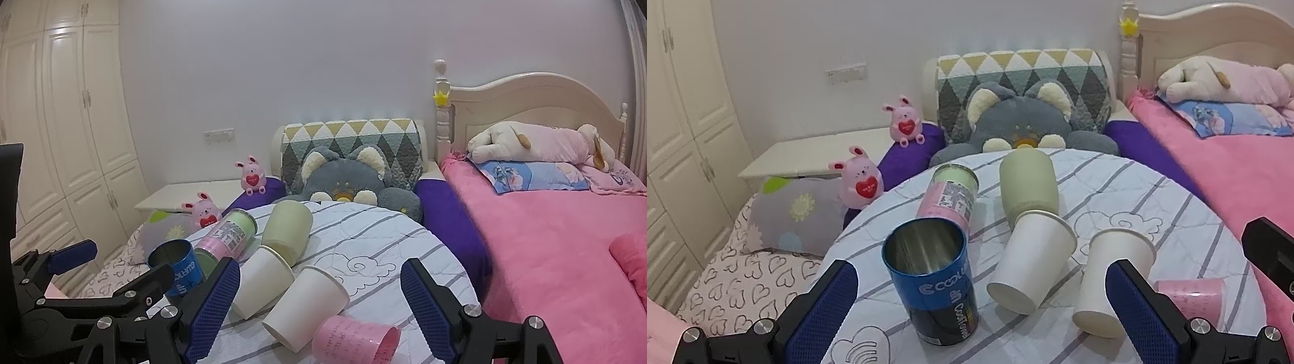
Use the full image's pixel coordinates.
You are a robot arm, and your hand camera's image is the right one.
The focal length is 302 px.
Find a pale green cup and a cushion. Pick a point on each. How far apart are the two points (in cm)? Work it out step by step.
Pale green cup: at (1027, 185), depth ≈ 35.8 cm
Cushion: at (1025, 84), depth ≈ 105.9 cm
Gap across the image ≈ 36.0 cm
Depth gap = 105.9 - 35.8 = 70.1 cm
Straight-line distance = √(gap across the image² + depth gap²) = √(36.0² + 70.1²) = 78.8 cm
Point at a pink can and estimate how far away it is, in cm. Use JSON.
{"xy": [949, 199], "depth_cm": 34.3}
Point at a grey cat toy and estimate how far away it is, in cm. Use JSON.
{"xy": [1025, 128], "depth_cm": 96.4}
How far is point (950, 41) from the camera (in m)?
1.189
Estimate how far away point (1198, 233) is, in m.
0.312
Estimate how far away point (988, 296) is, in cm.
29.0
